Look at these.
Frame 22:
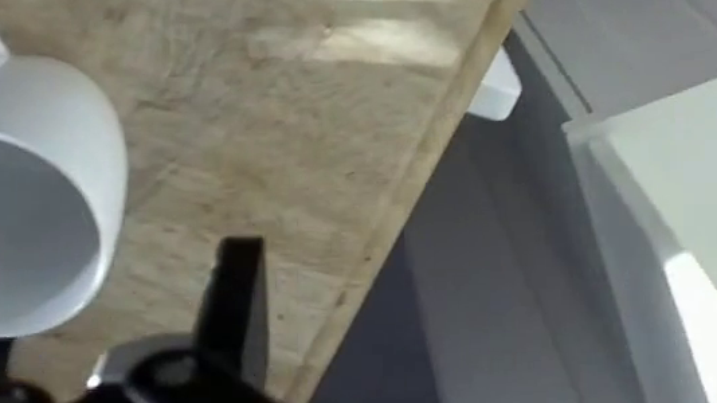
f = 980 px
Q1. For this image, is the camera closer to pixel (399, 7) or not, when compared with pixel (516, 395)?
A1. Yes

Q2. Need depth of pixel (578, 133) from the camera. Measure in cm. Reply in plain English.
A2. Roughly 58.1 centimetres from the viewpoint.

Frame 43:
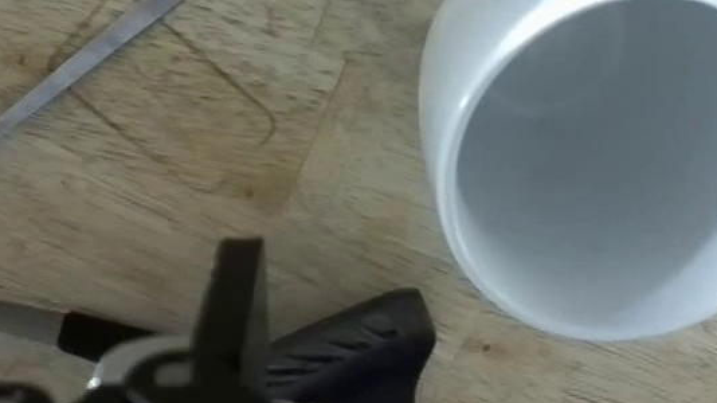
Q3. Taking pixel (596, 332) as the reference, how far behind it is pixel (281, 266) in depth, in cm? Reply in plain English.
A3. It's 11.7 centimetres deeper.

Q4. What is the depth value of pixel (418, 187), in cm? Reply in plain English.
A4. Close to 35.3 centimetres.

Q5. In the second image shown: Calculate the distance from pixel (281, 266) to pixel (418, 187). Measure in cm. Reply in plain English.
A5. Somewhere around 5.9 centimetres.

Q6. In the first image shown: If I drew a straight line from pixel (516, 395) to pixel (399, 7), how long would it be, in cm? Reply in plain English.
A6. I get 48.2 centimetres.

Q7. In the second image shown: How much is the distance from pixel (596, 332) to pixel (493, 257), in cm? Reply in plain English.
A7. About 3.1 centimetres, straight-line.

